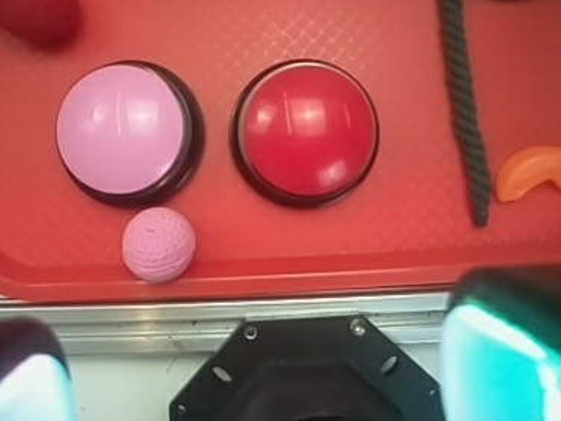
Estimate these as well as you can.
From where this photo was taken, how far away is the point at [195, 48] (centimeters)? 29.8 centimetres.
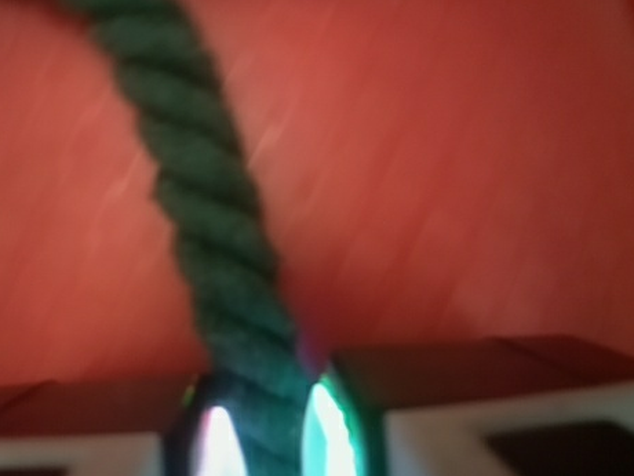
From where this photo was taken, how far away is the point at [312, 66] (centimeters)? 7.7 centimetres.
